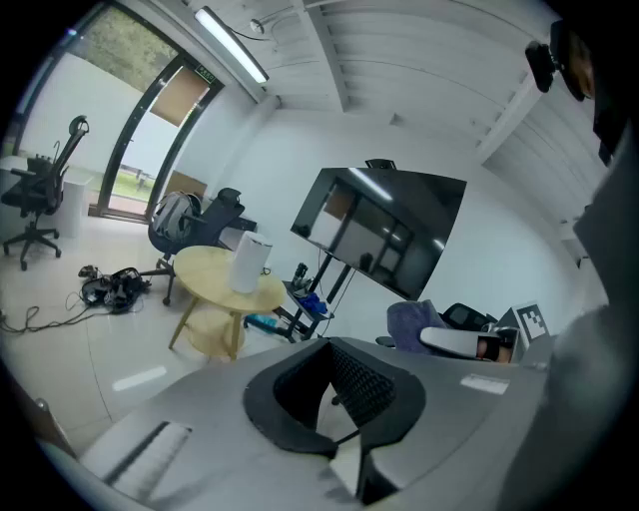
Now find how far point (x=380, y=137) is from point (x=426, y=191). In centimeters, please. Just the number.
117.5
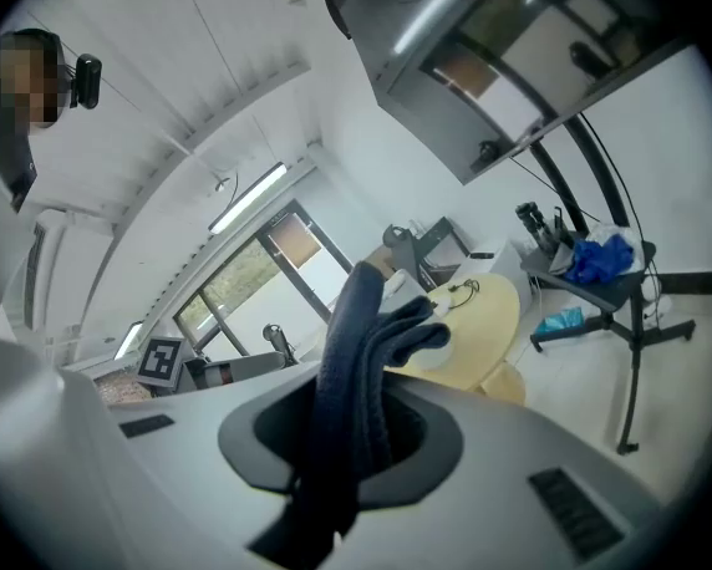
Now find how far point (x=354, y=208) is from point (x=289, y=382). In centimeters, please. Just the number.
299.0
